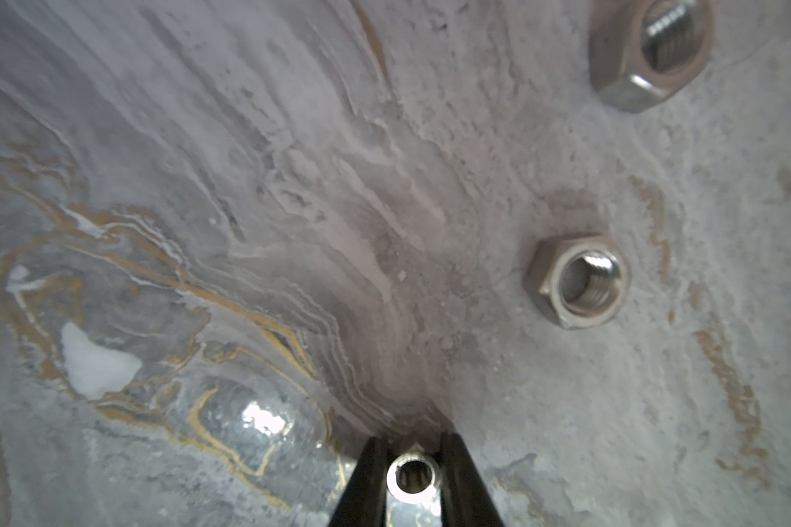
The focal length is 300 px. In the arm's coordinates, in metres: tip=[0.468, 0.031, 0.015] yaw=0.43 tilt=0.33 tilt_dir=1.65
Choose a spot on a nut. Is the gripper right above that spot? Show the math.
Nut: pixel (634, 79)
Where the gripper would land: (413, 445)
Gap right in the picture ≈ 0.054 m
Gap up in the picture ≈ 0.098 m
Picture right, in the arm's axes = (cos(yaw), sin(yaw)) = (cos(0.43), sin(0.43)) = (0.909, 0.417)
Picture up, in the arm's axes = (-sin(yaw), cos(yaw)) = (-0.417, 0.909)
Move = gap right × picture right + gap up × picture up = 0.054 × (0.909, 0.417) + 0.098 × (-0.417, 0.909) = (0.008, 0.112) m
New position = tip + move = (0.468, 0.031) + (0.008, 0.112) = (0.476, 0.143) m
Distance to move = √(0.008² + 0.112²) = 0.112 m
Lined up (within 0.02 m)? 0.112 ≥ 0.02, so no
